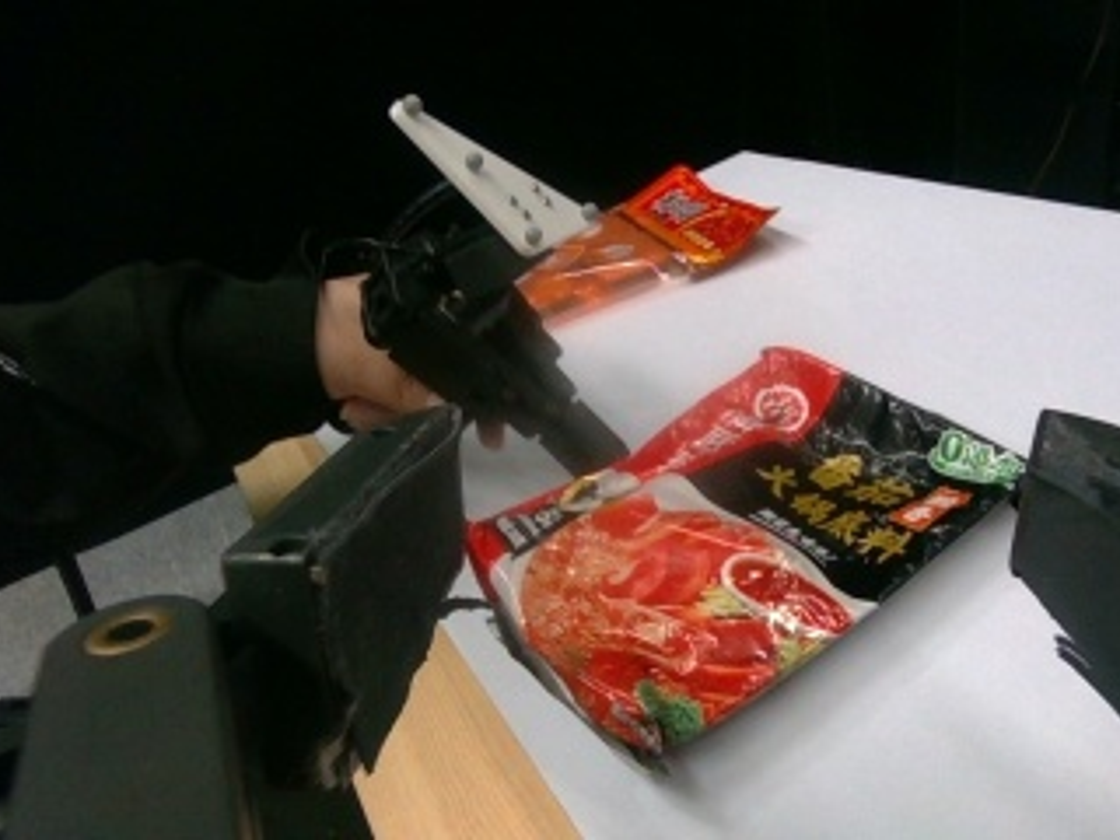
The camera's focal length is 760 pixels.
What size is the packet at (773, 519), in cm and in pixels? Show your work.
True size ≈ 20.1 cm
Opposite edges: (527, 664), (943, 419)
Size in pixels = √((943 − 527)² + (664 − 419)²) = 483 px
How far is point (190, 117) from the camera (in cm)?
100.9
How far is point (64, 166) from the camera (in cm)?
94.8
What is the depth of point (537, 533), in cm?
32.1
